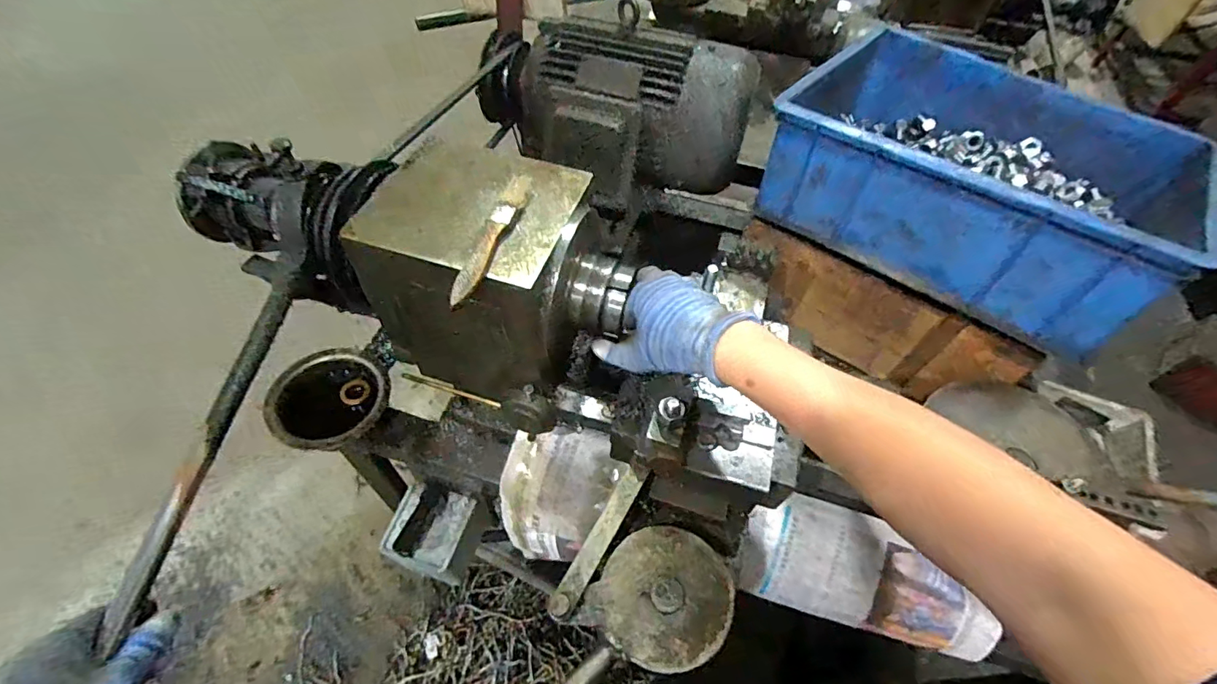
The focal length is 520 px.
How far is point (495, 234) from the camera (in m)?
0.417
